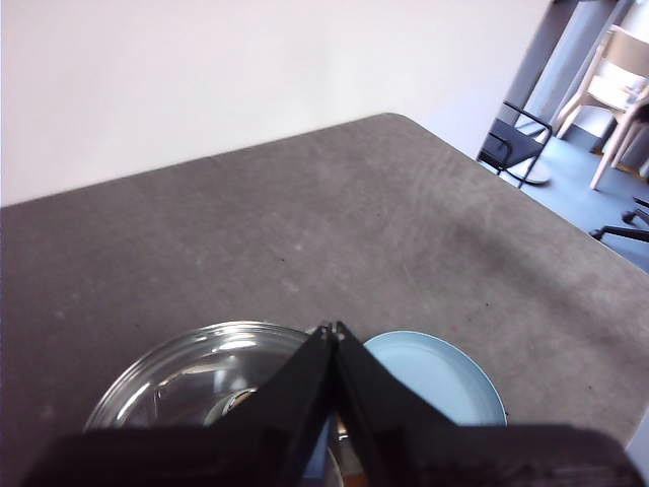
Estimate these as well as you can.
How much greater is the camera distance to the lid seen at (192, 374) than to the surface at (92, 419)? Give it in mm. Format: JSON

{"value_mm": 60}

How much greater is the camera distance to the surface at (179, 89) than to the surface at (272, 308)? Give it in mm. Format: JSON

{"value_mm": 113}

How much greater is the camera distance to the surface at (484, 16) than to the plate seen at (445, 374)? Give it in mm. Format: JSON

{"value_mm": 622}

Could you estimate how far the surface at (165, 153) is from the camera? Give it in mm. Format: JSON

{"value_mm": 799}

